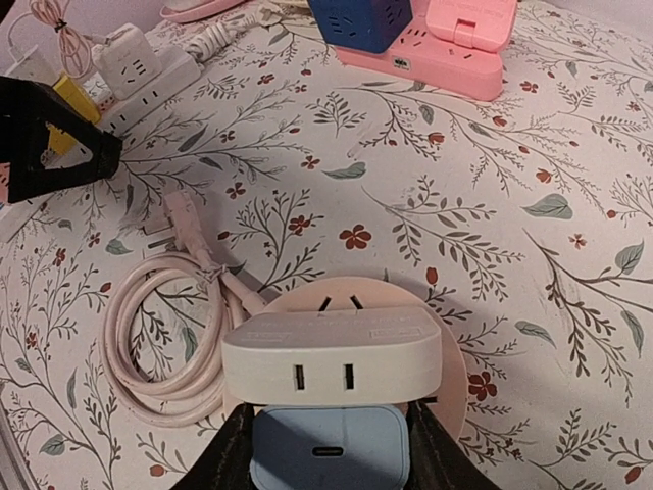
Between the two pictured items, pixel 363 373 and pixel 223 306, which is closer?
pixel 363 373

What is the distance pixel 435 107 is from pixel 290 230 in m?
0.14

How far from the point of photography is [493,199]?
19.0 cm

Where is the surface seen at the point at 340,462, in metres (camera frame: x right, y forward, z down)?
(0.003, 0.079, 0.058)

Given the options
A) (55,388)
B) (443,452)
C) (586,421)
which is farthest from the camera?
(55,388)

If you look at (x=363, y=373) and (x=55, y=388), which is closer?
(x=363, y=373)

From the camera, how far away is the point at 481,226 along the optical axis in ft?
0.60

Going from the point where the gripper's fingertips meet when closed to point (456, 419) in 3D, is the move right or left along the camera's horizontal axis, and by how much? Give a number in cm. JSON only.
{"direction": "right", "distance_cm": 5.2}

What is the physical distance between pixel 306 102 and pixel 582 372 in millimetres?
266

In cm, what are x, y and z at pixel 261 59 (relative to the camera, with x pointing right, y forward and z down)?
(-6.9, 32.4, -19.0)

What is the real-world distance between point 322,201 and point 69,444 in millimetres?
235

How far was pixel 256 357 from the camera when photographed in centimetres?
8.4

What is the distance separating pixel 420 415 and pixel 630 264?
17.1cm

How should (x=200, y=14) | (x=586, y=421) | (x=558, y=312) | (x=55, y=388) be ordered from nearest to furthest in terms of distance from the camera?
1. (x=586, y=421)
2. (x=558, y=312)
3. (x=55, y=388)
4. (x=200, y=14)

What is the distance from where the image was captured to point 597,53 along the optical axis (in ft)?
0.82

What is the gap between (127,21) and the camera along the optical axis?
19.45 inches

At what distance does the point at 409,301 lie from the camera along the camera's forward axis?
144 millimetres

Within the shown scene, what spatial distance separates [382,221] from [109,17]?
0.65m

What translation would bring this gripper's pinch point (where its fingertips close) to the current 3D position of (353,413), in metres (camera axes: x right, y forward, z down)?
(0.005, -0.011, -0.008)

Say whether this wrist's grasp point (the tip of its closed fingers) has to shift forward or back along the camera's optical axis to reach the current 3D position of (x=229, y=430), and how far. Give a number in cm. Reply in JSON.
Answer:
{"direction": "back", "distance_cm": 1.8}

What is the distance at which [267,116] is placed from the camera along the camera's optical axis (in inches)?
10.53

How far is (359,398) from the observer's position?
0.268ft

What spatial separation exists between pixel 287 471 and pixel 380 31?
0.27 metres

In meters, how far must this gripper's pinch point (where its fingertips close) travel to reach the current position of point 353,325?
0.03

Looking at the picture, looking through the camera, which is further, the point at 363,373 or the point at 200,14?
the point at 200,14

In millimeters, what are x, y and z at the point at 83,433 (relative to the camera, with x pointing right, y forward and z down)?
(-156, 161, 122)

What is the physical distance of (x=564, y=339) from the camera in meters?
0.14
